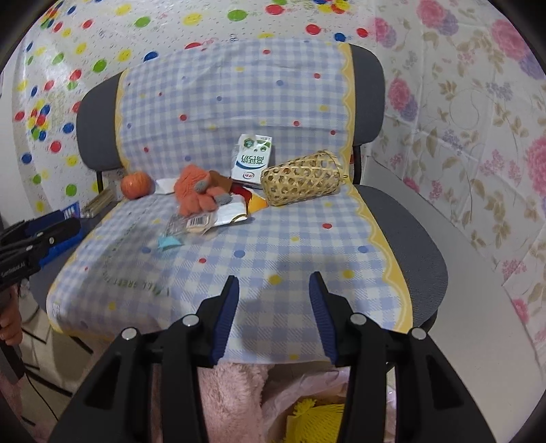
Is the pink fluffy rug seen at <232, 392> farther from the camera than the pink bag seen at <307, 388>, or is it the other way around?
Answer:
the pink bag
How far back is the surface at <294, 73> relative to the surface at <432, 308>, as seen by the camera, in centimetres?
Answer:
15.5 cm
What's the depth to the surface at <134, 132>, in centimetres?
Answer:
38.8 cm
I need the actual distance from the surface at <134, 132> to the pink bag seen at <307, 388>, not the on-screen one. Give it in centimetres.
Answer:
65.5 cm
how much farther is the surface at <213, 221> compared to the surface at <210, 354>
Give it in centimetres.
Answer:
23.4 cm
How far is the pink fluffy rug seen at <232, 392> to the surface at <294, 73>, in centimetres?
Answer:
57.5 cm
